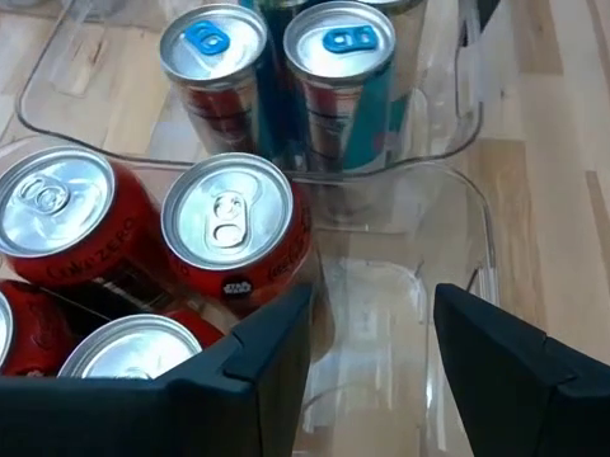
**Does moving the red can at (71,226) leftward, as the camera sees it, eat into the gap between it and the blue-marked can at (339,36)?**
No.

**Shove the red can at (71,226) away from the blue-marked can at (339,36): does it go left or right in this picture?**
Left.

